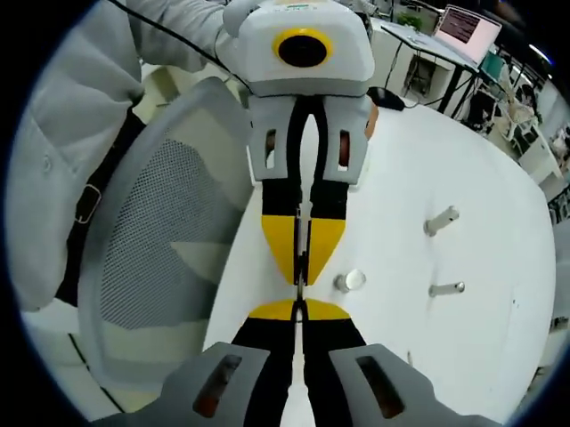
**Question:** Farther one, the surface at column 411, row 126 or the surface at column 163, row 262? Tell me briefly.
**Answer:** The surface at column 411, row 126, I'd say.

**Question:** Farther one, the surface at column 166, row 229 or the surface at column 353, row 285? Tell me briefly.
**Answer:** The surface at column 166, row 229, I'd say.

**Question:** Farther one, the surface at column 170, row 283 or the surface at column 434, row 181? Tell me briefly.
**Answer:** The surface at column 434, row 181, I'd say.

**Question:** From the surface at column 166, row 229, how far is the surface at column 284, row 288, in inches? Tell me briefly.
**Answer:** Just about 6.6 inches.

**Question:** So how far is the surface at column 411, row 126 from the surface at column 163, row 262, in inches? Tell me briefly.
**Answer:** Roughly 20.0 inches in a straight line.

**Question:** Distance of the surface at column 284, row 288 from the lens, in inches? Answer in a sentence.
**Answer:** The depth is 8.7 inches.

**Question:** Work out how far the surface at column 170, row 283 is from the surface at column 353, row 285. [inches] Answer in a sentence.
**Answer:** The distance is about 8.7 inches.

